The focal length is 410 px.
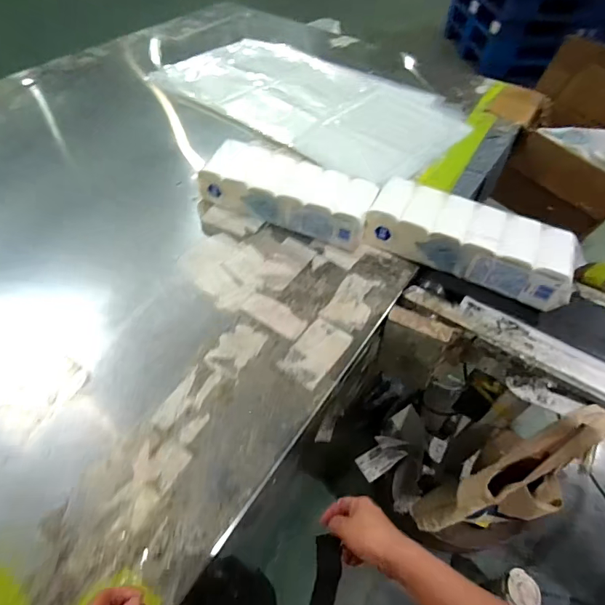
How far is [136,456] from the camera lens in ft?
1.912

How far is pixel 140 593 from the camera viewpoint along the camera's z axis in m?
0.438

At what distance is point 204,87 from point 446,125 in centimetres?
76.5

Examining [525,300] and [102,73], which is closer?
[525,300]

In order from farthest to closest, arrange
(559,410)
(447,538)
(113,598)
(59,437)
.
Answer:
(447,538)
(559,410)
(59,437)
(113,598)

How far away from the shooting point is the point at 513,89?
1363mm

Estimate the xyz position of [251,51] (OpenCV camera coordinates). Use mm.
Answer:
(-190, -929, 1466)

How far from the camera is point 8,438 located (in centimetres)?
58.7

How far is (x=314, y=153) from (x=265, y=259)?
0.422 meters

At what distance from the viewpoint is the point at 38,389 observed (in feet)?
2.073

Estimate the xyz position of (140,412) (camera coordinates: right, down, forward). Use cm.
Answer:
(-24.7, 16.7, 61.9)

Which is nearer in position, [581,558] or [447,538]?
[447,538]

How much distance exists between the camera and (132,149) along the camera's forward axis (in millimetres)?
1289

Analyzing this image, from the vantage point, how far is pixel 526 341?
76.0cm

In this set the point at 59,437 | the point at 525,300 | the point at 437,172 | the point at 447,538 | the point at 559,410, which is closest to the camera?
the point at 59,437

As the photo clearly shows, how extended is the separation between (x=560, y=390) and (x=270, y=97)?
106.7 centimetres

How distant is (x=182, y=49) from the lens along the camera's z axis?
5.035 feet

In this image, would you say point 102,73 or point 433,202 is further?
point 102,73

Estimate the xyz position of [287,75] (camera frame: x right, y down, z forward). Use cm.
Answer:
(-5.3, -79.7, 140.0)

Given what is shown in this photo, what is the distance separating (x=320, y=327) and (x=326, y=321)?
0.69 inches

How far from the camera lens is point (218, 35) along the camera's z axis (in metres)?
1.588

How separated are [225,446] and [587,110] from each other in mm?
1501

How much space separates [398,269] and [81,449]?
64.2cm
